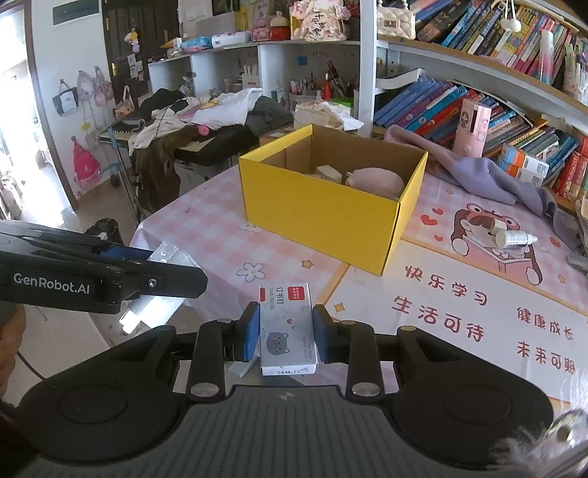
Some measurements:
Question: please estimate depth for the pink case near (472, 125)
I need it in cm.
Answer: roughly 50.8 centimeters

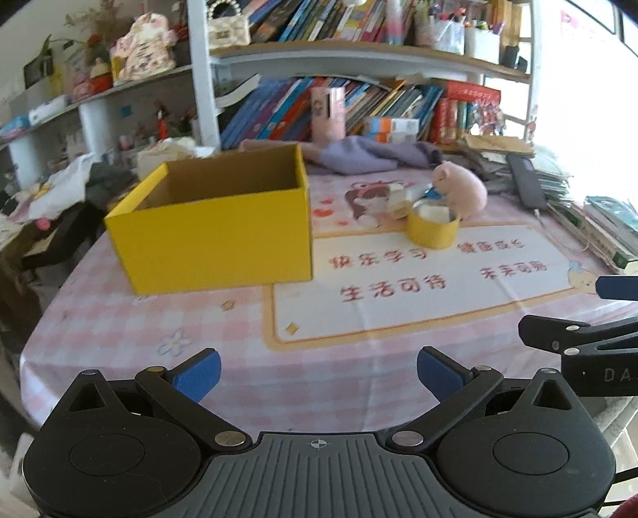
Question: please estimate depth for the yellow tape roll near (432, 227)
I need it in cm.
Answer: roughly 40.4 centimeters

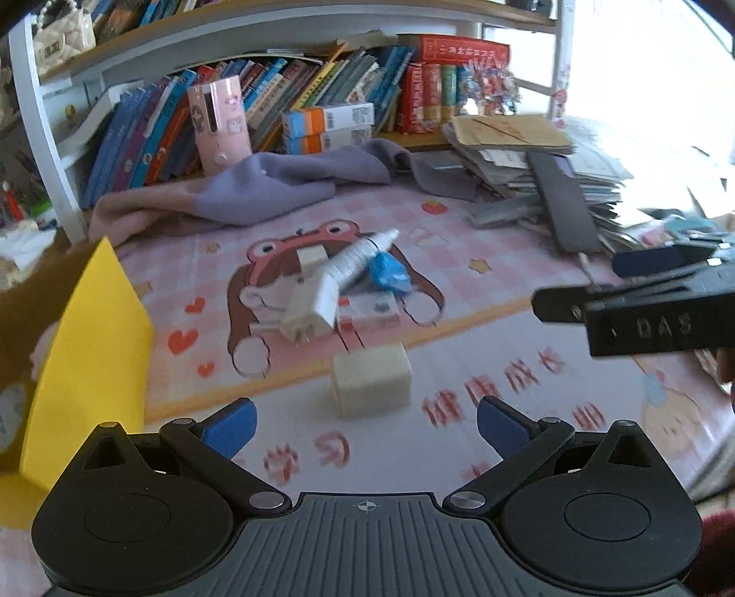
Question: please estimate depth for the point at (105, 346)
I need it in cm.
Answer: roughly 20.0 centimeters

